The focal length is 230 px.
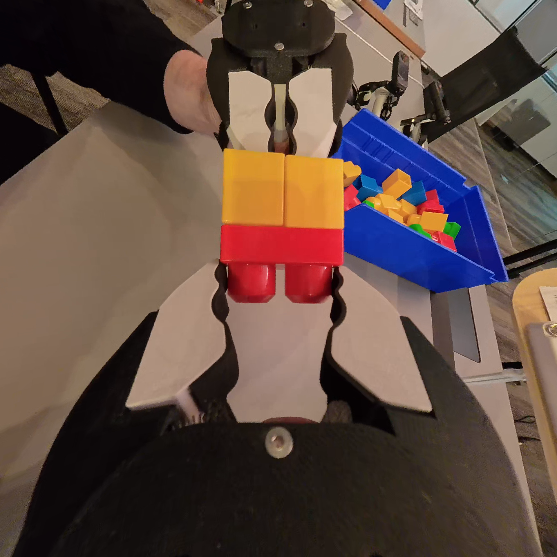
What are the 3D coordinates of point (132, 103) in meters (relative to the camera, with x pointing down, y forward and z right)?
(-0.203, 0.271, -0.170)

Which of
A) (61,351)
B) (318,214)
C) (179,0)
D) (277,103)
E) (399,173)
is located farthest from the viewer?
(179,0)

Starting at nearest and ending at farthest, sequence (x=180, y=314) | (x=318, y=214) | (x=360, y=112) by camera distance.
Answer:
(x=180, y=314), (x=318, y=214), (x=360, y=112)

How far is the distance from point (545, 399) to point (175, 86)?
42.5 centimetres

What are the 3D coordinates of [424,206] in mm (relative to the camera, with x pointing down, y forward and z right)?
(-132, 431, 269)

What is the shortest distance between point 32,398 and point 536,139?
21.058ft

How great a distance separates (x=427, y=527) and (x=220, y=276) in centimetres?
10.8

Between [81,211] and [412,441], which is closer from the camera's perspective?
[412,441]

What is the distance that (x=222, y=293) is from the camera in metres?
0.107

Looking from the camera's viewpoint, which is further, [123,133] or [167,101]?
[123,133]

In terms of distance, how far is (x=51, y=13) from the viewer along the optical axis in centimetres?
22.1

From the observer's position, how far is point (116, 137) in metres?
0.287

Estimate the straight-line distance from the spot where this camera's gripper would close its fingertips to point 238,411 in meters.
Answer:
0.169

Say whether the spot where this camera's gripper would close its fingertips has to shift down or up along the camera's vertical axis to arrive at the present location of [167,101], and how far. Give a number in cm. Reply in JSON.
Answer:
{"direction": "up", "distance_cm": 18.3}

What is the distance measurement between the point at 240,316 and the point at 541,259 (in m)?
1.302

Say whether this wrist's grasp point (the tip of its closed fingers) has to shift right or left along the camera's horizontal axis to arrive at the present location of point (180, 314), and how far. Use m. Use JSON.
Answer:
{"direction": "left", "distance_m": 0.038}

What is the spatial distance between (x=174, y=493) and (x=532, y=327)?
28.1 cm

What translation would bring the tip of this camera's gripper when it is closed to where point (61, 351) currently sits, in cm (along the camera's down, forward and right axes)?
(6.8, 4.9, -18.1)

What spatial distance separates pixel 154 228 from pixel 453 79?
1.481 meters

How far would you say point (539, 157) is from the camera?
4.152 m

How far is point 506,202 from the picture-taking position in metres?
3.083

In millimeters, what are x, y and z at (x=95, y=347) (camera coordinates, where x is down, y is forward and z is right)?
(60, 204, -159)

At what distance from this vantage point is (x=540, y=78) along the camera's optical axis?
3.480 meters

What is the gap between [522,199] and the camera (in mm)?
3424

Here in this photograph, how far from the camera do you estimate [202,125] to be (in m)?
0.249

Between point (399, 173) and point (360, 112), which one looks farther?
point (399, 173)

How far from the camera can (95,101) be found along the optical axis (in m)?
1.153
